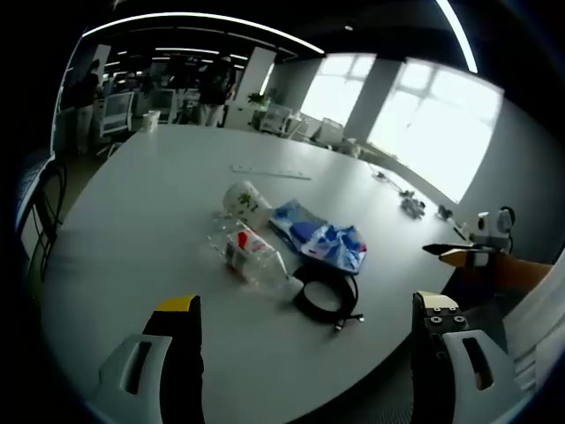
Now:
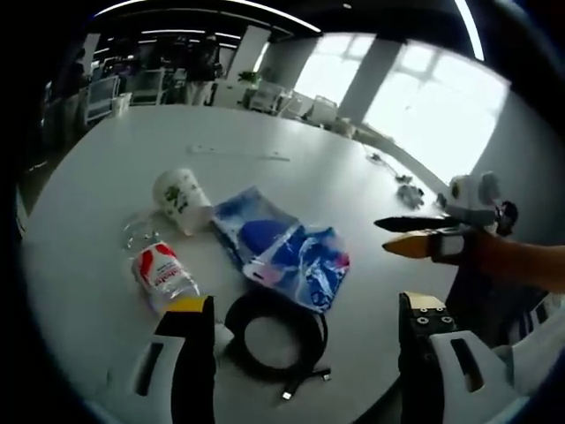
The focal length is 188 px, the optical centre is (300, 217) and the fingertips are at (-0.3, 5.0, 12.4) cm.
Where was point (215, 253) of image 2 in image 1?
[276, 242]
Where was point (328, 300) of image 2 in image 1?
[357, 271]
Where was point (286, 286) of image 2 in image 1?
[331, 257]
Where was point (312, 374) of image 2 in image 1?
[350, 317]
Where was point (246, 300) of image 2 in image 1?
[302, 270]
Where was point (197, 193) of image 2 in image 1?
[262, 199]
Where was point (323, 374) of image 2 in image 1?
[359, 317]
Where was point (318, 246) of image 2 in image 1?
[345, 237]
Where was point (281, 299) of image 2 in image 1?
[327, 266]
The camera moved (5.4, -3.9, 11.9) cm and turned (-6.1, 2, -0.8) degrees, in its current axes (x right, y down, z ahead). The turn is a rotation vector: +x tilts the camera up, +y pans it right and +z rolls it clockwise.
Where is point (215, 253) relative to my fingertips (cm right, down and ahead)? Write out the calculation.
Match in image 1: (276, 242)
Lens distortion: too large to triangulate
Depth by eye ≈ 22.6 cm
Right of the camera ≈ -11.2 cm
Down from the camera ≈ 4.8 cm
Offset = (right, down, depth) − fingertips = (-11.2, 4.8, 22.6) − (-0.3, 5.0, 12.4) = (-10.9, -0.2, 10.2) cm
Between the fingers? no
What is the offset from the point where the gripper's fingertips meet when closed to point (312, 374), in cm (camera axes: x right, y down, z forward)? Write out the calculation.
Match in image 1: (350, 317)
Lens distortion: too large to triangulate
Depth by eye ≈ 14.3 cm
Right of the camera ≈ 1.2 cm
Down from the camera ≈ 16.3 cm
Offset = (right, down, depth) − fingertips = (1.2, 16.3, 14.3) − (-0.3, 5.0, 12.4) = (1.5, 11.3, 1.9) cm
Between the fingers? no
